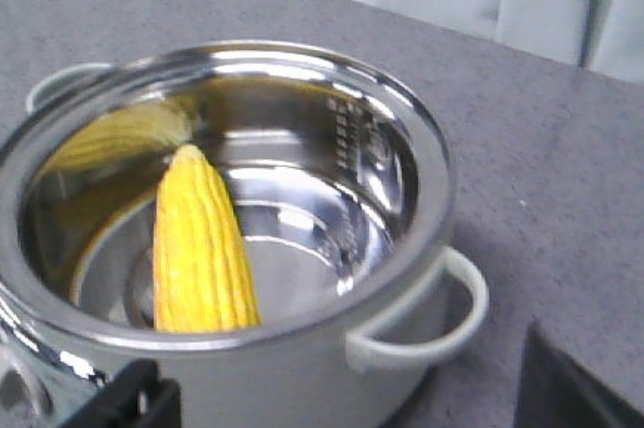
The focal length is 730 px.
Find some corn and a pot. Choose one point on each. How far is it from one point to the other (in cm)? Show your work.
Corn: pixel (204, 294), depth: about 35.8 cm
Pot: pixel (328, 154), depth: about 45.9 cm
Difference in the image plane: about 9.8 cm
Depth difference = 45.9 - 35.8 = 10.1 cm
Distance = sqrt(difference in the image plane^2 + depth difference^2) = sqrt(9.8^2 + 10.1^2) = 14.1 cm
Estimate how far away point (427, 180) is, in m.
0.359
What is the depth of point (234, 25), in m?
0.739
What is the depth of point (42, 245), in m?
0.380
